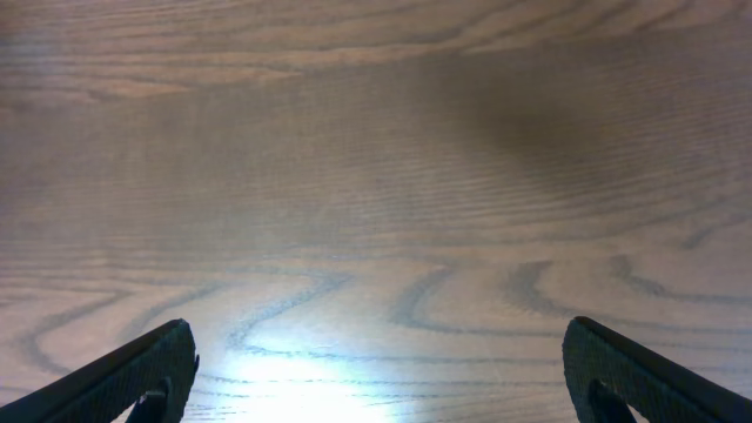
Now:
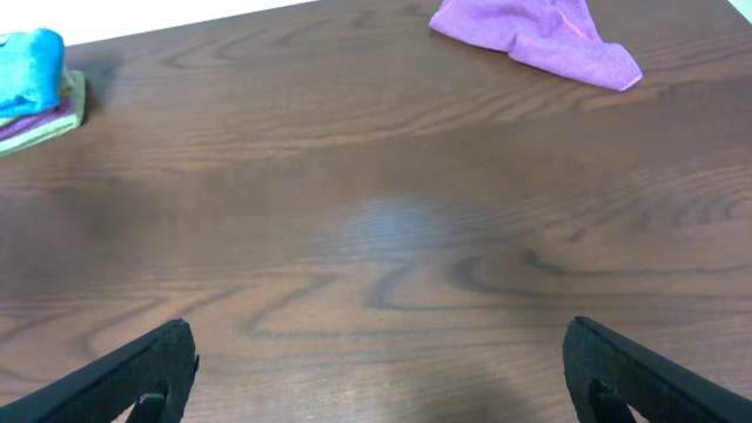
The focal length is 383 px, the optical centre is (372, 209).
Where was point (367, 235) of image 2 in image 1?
[393, 218]
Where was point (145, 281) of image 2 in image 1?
[95, 266]
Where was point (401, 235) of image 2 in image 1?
[441, 222]
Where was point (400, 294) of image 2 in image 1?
[437, 308]
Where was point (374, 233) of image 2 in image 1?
[403, 216]
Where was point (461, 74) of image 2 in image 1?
out of view
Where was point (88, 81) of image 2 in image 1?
out of view
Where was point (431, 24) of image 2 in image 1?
out of view
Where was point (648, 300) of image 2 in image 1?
out of view
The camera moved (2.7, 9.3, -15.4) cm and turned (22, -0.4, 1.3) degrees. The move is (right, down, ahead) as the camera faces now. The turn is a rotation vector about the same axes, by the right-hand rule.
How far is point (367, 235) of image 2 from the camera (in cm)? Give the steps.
Same point in image 1: (393, 218)
Lens distortion: small
Corrected for the turn = (393, 218) rotated by (-22, 0.4, -1.3) degrees = (400, 374)
Disparity in y = 374 − 235 = 139 px
Pixels from centre = 374 − 209 = 165 px
Depth = (focal length × move down − pixels from centre × move ahead) / disparity = (383 × 9.3 − 165 × (-15.4)) / 139 = (3561.9 − (-2541)) / 139 = 6102.9 / 139 = 43.9 cm
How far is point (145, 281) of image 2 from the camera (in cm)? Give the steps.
Same point in image 1: (95, 266)
Lens distortion: small
Corrected for the turn = (95, 266) rotated by (-22, 0.4, -1.3) degrees = (61, 441)
Disparity in y = 441 − 281 = 160 px
Pixels from centre = 441 − 209 = 232 px
Depth = (focal length × move down − pixels from centre × move ahead) / disparity = (383 × 9.3 − 232 × (-15.4)) / 160 = (3561.9 − (-3572.8)) / 160 = 7134.7 / 160 = 44.6 cm
